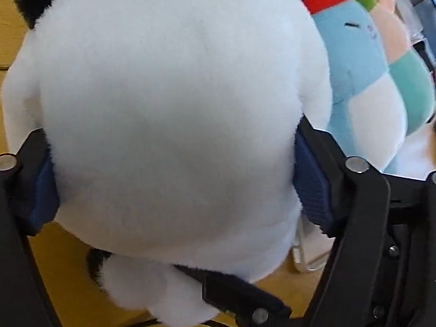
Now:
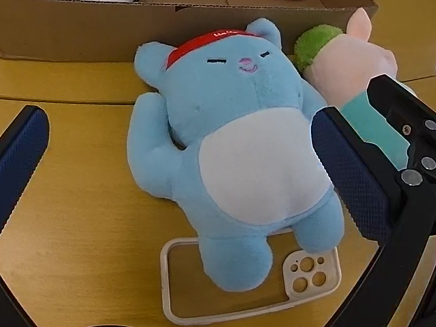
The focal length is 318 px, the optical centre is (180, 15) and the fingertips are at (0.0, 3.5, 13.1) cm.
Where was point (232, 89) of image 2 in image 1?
[369, 55]
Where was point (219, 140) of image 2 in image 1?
[363, 103]
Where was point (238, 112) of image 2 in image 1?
[372, 78]
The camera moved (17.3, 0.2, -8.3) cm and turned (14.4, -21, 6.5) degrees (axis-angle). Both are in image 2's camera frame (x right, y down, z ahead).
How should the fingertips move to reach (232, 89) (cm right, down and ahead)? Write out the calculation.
Same point in image 1: (369, 55)
Lens distortion: too large to triangulate
Depth ≈ 21.4 cm
Right of the camera ≈ 3.6 cm
Down from the camera ≈ 5.1 cm
From the fingertips = (right, down, depth) - fingertips = (3.6, 5.1, 21.4) - (0.0, 3.5, 13.1) = (3.6, 1.6, 8.3) cm
Would closing now pinch that exact spot? no
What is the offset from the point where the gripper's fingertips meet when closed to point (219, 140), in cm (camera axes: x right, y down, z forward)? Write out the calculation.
Same point in image 1: (363, 103)
Lens distortion: too large to triangulate
Depth ≈ 19.7 cm
Right of the camera ≈ 2.5 cm
Down from the camera ≈ 8.3 cm
From the fingertips = (right, down, depth) - fingertips = (2.5, 8.3, 19.7) - (0.0, 3.5, 13.1) = (2.5, 4.8, 6.6) cm
Would closing now pinch that exact spot? no
